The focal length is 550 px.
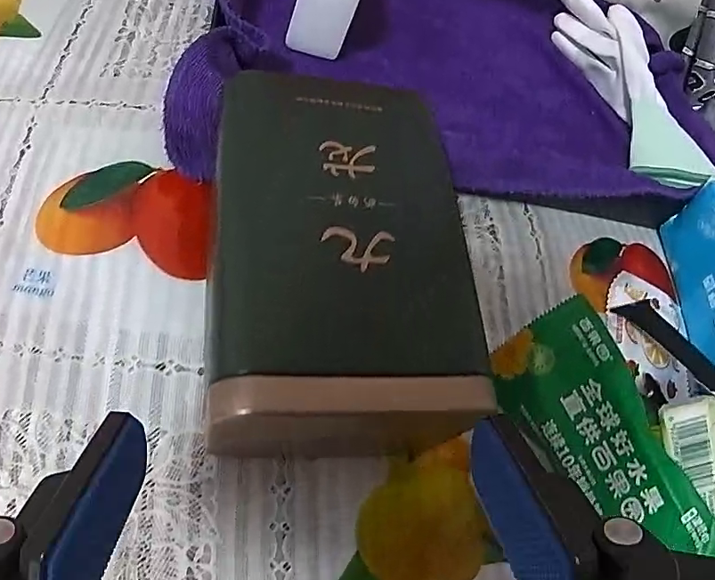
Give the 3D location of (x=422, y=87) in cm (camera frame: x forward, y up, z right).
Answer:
(28.5, 11.1, 3.7)

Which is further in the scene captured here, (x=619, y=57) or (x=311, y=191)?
(x=619, y=57)

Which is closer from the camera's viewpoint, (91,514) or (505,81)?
(91,514)

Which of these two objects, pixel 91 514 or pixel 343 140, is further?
pixel 343 140

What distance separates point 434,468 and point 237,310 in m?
0.104

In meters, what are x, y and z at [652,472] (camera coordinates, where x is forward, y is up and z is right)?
(0.167, -0.065, 0.106)

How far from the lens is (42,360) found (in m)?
0.170

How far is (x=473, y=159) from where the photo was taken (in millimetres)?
231

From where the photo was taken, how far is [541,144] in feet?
0.953

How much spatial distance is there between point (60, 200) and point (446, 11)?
0.275 metres

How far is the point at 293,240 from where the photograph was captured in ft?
0.489

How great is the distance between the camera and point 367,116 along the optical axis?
0.588 feet

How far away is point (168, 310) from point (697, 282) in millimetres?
268

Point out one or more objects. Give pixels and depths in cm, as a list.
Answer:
- green bag [595, 418]: 18.4 cm
- white glove [613, 44]: 31.5 cm
- dark green box [345, 267]: 14.9 cm
- purple towel [452, 53]: 31.1 cm

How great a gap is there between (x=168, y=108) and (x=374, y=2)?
0.609 ft

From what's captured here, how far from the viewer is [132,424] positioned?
102 millimetres

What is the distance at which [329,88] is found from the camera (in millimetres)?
181

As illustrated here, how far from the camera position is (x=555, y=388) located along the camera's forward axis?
0.196 meters
